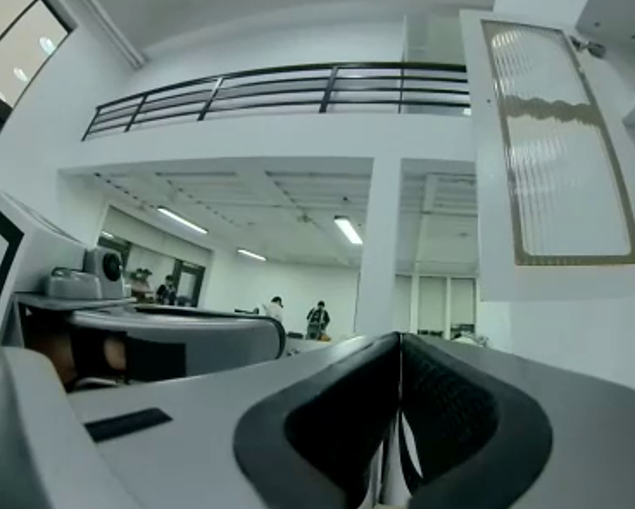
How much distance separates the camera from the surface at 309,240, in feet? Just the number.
15.6
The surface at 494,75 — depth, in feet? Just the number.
1.0
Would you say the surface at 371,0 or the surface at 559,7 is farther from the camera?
surface at 371,0
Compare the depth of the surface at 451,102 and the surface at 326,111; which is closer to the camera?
surface at 451,102
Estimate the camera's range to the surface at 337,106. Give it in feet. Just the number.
7.7
